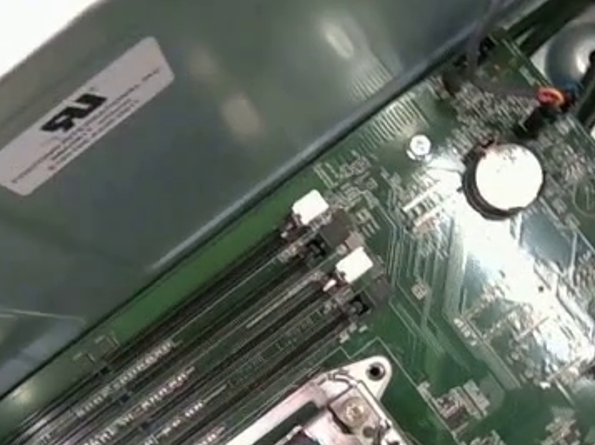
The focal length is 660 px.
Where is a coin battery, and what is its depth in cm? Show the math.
Location: (505, 174)
Opposite edges: (462, 180), (544, 180)
Size in the image = 544 - 462 = 82 px
Physical size: about 2.3 cm
Distance = focal length * physical size / size in the image = 660 * 2.3 / 82 = 18.5 cm
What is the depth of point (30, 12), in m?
0.055
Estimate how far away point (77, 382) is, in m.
0.202
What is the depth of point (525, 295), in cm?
19.9
